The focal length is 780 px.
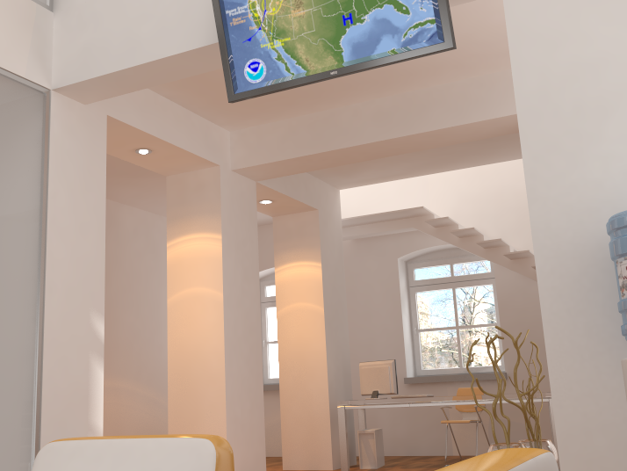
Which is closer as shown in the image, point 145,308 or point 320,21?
point 320,21

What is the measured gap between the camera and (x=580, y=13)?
12.8 feet

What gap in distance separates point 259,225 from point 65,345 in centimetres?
679

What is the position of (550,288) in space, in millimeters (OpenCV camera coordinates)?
(1119, 250, 3755)

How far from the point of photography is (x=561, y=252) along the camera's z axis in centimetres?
376

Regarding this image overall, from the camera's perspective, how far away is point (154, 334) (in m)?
10.5

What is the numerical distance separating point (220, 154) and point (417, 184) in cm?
422

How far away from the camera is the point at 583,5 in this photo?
390 centimetres

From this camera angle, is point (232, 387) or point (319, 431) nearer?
point (232, 387)

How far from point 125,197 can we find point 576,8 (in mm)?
7079

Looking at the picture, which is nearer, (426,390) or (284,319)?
(284,319)

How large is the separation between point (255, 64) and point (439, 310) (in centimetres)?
876

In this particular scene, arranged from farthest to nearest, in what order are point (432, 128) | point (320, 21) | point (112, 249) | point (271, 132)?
point (112, 249)
point (271, 132)
point (432, 128)
point (320, 21)

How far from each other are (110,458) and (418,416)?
7.62 meters

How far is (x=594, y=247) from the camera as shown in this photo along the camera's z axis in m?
3.70

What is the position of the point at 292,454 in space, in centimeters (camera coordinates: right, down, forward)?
(-24, 251, 904)

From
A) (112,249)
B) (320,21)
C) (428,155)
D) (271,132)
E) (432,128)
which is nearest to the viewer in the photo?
(320,21)

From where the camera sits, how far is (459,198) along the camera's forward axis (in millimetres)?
10672

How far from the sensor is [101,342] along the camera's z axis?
18.3ft

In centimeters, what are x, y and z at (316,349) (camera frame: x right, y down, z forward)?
(3, 132, 912)

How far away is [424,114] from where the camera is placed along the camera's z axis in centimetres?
682

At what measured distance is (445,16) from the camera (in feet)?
13.4

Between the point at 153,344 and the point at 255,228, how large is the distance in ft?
10.9
